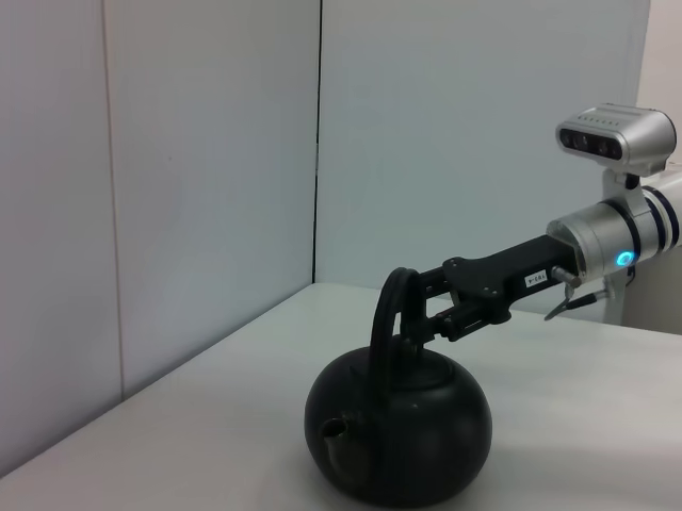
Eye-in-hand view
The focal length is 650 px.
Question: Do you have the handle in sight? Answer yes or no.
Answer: yes

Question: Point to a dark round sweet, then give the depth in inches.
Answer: I don't see any dark round sweet in this image.

